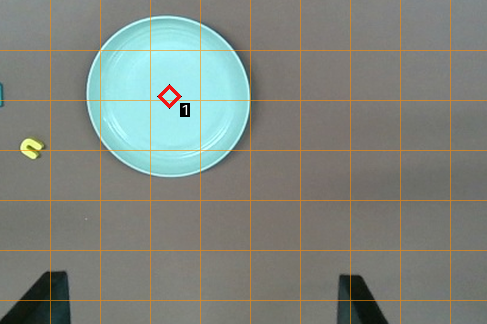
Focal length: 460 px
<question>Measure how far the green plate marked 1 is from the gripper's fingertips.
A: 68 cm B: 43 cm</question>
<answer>B</answer>
